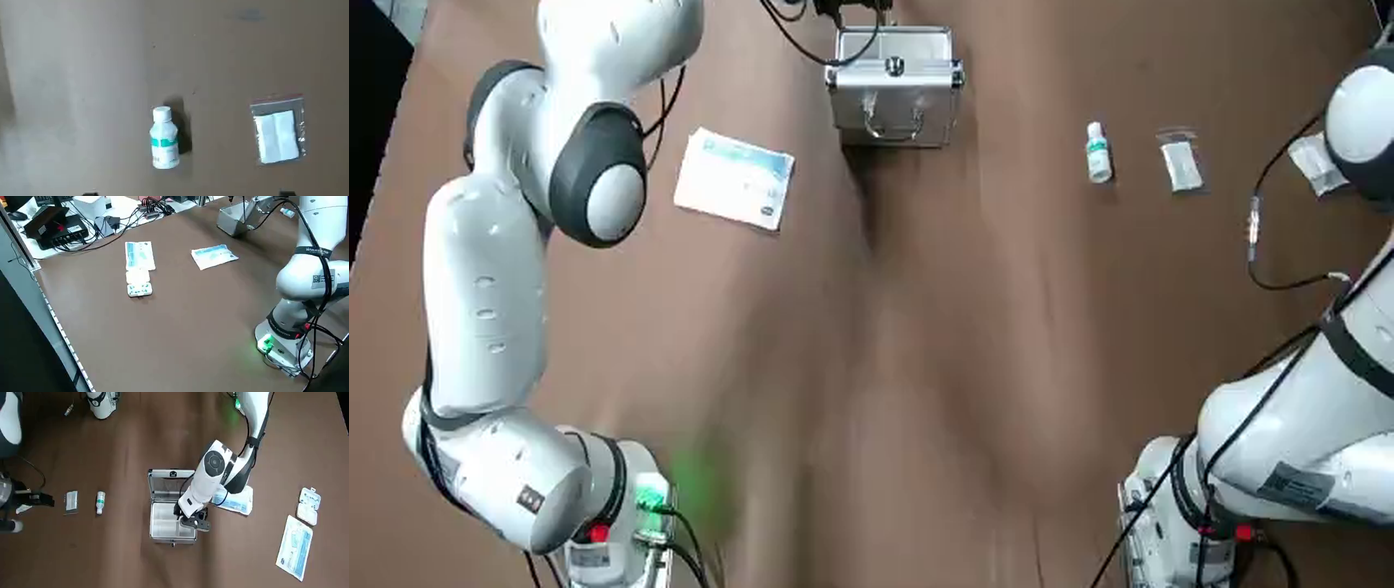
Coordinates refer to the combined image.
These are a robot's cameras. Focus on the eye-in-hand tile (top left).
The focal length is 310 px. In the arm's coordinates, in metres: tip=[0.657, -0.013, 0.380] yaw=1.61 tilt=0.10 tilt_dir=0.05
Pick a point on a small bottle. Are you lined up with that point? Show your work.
Small bottle: pixel (164, 139)
Going straight down, the gripper lands at: (204, 71)
Error right in the picture ~ -0.065 m
Error up in the picture ~ -0.106 m
Picture right, in the arm's axes = (cos(yaw), sin(yaw)) = (cos(1.61), sin(1.61)) = (-0.039, 0.999)
Picture up, in the arm's axes = (-sin(yaw), cos(yaw)) = (-0.999, -0.039)
Move = error right * picture right + error up * picture up = -0.065 * (-0.039, 0.999) + (-0.106) * (-0.999, -0.039) = (0.108, -0.061) m
Target = tip + move = (0.657, -0.013) + (0.108, -0.061) = (0.765, -0.074) m
Length of the move = sqrt(0.108**2 + (-0.061)**2) = 0.124 m
Lined up (within 0.02 m)? 0.124 >= 0.02, so no
